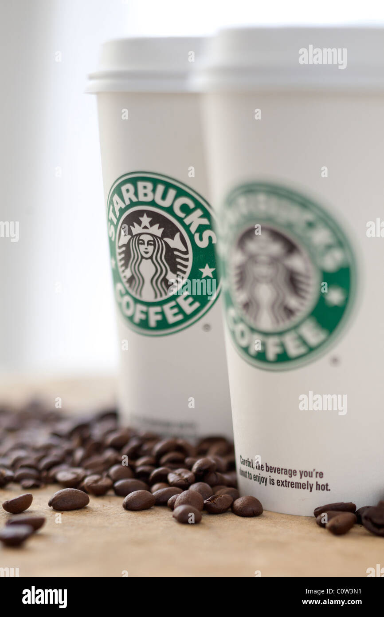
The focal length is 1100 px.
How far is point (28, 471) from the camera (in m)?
0.382
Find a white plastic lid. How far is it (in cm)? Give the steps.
Pixel: (146, 65)
Edges: (88, 76), (200, 55)
Span in the image = √((200 - 88)² + (76 - 55)²) = 114 px
Actual span ≈ 3.9 cm
Distance = focal length × actual span / span in the image = 1100 × 3.9 / 114 = 37.6 cm
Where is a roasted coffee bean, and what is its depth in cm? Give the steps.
Pixel: (68, 500)
Edges: (48, 501), (88, 498)
Span in the image = √((88 - 48)² + (501 - 498)²) = 40 px
Actual span ≈ 1.3 cm
Distance = focal length × actual span / span in the image = 1100 × 1.3 / 40 = 35.8 cm
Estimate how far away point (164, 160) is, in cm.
37.8
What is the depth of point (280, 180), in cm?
31.5
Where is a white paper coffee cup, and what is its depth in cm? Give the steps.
Pixel: (161, 239)
Edges: (140, 41), (183, 436)
Span in the image = √((183 - 140)² + (436 - 41)²) = 397 px
Actual span ≈ 13.8 cm
Distance = focal length × actual span / span in the image = 1100 × 13.8 / 397 = 38.2 cm
